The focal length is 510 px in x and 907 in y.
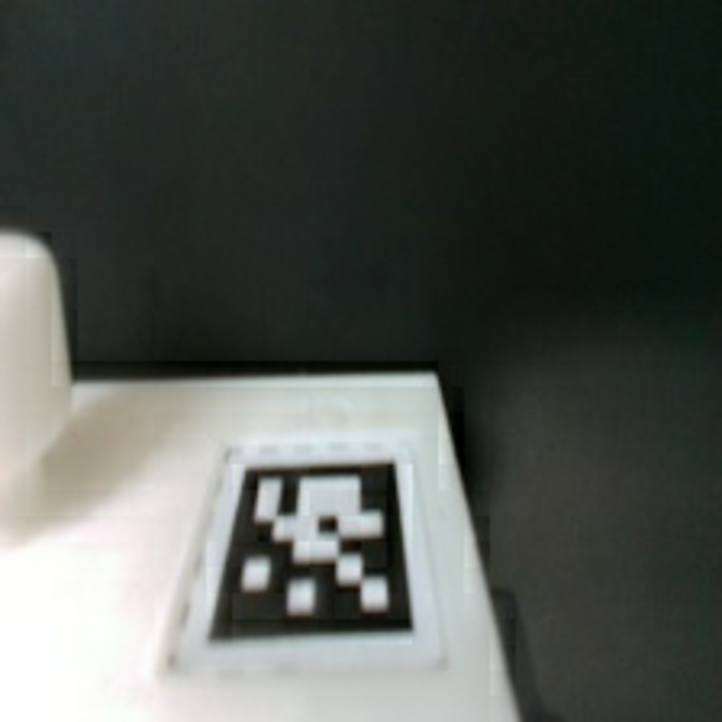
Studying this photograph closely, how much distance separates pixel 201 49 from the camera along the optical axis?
3.52 inches

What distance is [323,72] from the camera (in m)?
0.090

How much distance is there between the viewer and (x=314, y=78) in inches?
3.55

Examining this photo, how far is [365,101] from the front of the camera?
9.1cm

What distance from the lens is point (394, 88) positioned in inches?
3.56
